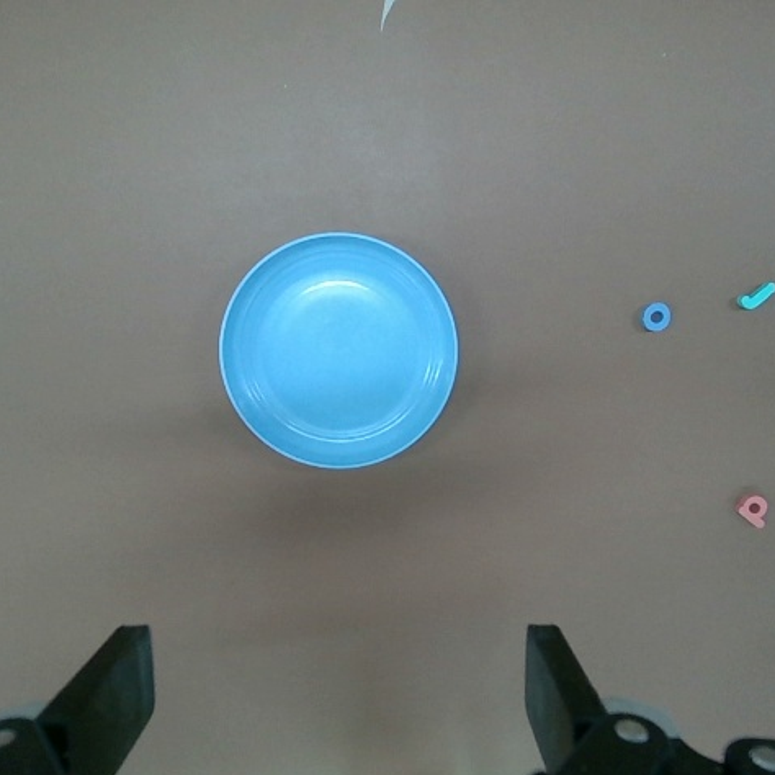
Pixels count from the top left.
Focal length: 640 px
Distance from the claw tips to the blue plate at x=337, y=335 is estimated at 397 millimeters.
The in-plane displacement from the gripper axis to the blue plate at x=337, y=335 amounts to 28 millimeters to the left and 83 millimeters up.
